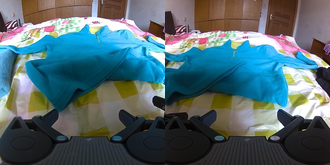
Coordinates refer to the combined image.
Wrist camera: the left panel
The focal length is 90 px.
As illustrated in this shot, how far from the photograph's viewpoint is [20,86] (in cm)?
22.1

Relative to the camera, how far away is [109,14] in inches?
86.53

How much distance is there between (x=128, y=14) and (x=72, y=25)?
2742 millimetres

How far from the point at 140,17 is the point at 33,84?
2761mm

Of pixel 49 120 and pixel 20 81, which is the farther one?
pixel 20 81

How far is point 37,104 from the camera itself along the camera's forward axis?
0.193 m

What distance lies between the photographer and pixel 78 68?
212 mm

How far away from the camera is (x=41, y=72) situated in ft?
0.612

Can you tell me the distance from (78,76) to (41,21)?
90.66 inches

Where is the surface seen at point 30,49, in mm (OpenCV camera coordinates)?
(-226, -144, 351)

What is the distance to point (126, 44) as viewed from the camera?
38.4cm

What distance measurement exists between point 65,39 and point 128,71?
338mm

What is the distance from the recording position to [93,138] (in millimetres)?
57

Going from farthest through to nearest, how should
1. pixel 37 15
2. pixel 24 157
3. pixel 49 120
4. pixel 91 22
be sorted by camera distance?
pixel 37 15 > pixel 91 22 > pixel 49 120 > pixel 24 157

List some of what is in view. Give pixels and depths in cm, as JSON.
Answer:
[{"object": "checked sheet", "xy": [125, 88], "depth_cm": 22.2}, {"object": "fleece", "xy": [78, 61], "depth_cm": 21.3}, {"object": "bed", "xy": [113, 101], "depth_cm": 19.7}]

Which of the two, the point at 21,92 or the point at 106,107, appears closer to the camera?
the point at 106,107

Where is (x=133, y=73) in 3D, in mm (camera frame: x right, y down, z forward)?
(139, -28, 232)

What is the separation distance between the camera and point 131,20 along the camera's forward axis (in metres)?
2.089
